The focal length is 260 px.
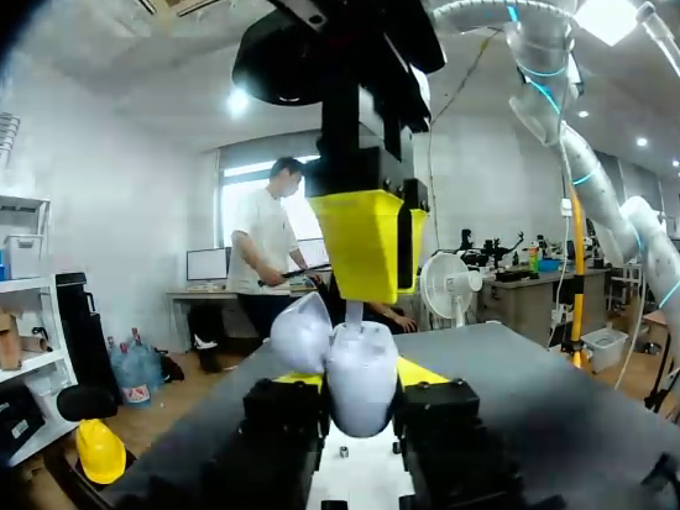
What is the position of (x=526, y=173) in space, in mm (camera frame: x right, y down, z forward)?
(2242, -1021, 2466)

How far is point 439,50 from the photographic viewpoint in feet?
0.310

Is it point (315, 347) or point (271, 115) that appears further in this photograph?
point (271, 115)

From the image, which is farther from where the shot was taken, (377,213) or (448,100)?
(448,100)

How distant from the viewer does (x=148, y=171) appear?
2.106 m

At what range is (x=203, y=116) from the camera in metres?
2.213

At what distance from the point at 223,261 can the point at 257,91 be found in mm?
2841

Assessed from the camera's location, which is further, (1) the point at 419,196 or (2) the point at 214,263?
(2) the point at 214,263

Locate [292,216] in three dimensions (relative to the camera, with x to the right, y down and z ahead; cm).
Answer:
(-58.0, -46.4, 310.5)

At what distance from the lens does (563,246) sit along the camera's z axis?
7.279 feet

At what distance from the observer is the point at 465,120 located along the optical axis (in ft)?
8.557

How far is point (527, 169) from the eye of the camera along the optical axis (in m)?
2.459

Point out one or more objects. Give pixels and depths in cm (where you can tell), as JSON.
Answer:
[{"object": "case", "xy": [360, 377], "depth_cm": 8.9}, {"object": "small white earbud", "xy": [352, 315]}]

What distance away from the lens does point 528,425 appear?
20.8cm

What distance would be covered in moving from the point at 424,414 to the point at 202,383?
88.66 inches

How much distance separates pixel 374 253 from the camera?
8.1cm

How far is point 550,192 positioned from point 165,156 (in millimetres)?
4636

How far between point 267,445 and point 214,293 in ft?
7.700
